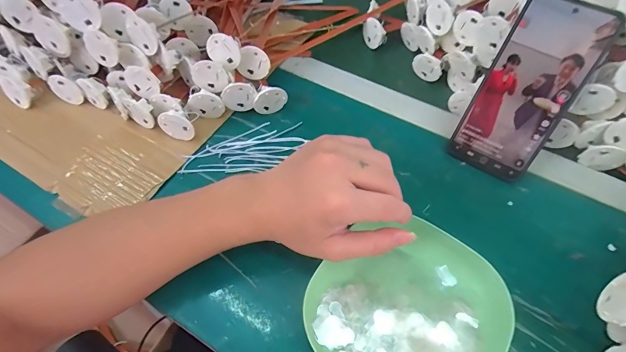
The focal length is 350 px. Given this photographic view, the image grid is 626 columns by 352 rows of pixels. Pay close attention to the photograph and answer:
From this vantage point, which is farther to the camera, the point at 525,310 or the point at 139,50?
the point at 139,50

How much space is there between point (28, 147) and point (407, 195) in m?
0.403

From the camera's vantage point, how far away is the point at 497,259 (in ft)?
1.047

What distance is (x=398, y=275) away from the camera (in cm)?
30.2

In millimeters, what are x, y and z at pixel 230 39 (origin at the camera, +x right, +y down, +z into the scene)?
(-84, -138, 353)

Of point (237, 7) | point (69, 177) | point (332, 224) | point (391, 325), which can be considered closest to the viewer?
point (332, 224)

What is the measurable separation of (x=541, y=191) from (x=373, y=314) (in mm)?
215

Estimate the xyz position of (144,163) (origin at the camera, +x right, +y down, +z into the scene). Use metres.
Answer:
(-0.176, -0.013, 0.363)

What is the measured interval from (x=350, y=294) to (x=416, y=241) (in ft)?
0.250

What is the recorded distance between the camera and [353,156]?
0.240 metres

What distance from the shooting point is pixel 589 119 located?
35.6 centimetres

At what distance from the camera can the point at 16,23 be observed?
0.350m

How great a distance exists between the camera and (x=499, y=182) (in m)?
0.354

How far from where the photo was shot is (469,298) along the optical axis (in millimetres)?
285

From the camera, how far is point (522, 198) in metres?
0.346

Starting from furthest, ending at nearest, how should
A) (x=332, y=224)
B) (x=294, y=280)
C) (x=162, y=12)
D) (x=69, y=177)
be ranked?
1. (x=162, y=12)
2. (x=69, y=177)
3. (x=294, y=280)
4. (x=332, y=224)

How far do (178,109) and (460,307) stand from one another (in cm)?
31.9

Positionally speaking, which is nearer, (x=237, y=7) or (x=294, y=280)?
(x=294, y=280)

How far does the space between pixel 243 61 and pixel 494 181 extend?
29.1 cm

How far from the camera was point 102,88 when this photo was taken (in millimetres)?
383

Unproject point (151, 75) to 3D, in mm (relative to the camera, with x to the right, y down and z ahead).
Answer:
(-161, -101, 348)

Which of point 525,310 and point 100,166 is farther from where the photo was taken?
point 100,166

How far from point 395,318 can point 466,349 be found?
0.056 m
